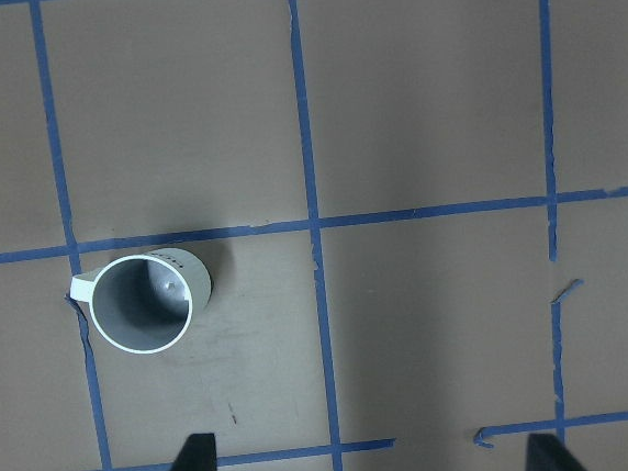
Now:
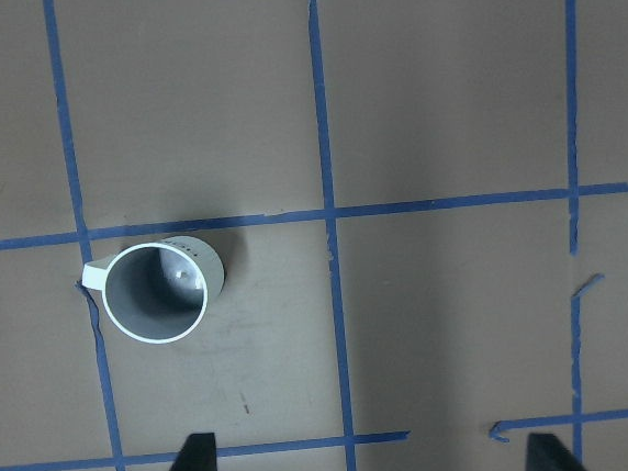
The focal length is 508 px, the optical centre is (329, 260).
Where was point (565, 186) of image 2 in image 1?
[544, 193]
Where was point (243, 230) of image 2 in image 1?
[229, 241]
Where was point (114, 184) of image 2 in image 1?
[102, 198]
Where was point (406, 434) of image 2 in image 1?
[392, 441]
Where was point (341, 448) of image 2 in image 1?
[328, 457]
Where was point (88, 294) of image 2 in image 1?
[77, 307]
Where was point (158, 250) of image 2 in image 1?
[146, 262]
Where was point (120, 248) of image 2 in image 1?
[108, 261]
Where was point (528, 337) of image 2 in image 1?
[511, 343]
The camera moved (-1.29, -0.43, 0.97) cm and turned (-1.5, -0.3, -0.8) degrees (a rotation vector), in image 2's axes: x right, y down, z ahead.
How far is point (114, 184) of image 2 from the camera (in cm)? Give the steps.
Same point in image 1: (102, 198)
Lens distortion: small
Corrected for the turn = (102, 198) rotated by (1.5, 0.3, 0.8) degrees = (105, 181)
Disparity in x = 105 - 114 = -9 px, too small to triangulate
Depth by eye ≈ 48.5 cm
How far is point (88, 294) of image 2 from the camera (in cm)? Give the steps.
Same point in image 1: (77, 307)
Lens distortion: small
Corrected for the turn = (77, 307) rotated by (1.5, 0.3, 0.8) degrees = (80, 290)
Disparity in x = 80 - 88 = -8 px, too small to triangulate
Depth by eye ≈ 50.1 cm
